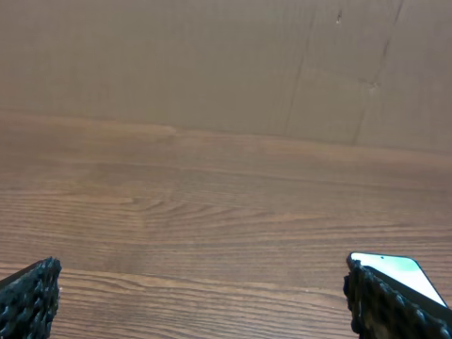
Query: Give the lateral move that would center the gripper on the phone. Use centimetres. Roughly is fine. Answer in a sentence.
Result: I'd say 20 cm to the right.
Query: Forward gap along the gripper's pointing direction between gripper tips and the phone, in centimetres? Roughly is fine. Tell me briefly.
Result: Something like 17 cm.
